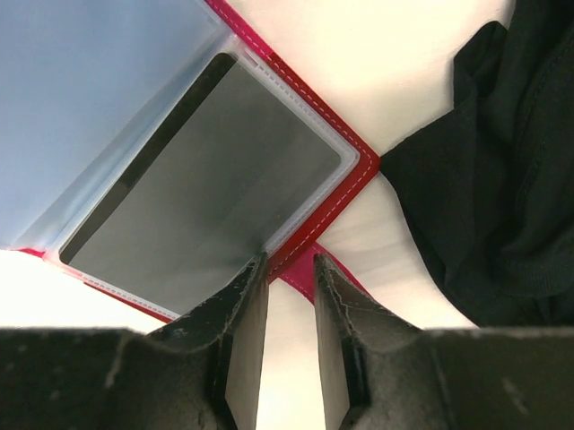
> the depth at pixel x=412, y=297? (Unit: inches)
7.1
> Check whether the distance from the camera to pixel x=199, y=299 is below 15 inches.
yep
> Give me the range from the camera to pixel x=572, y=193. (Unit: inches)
5.5
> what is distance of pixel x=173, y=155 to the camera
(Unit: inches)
5.0
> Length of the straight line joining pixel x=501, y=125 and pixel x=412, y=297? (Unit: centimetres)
8.6
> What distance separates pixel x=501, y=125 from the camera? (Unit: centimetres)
13.6
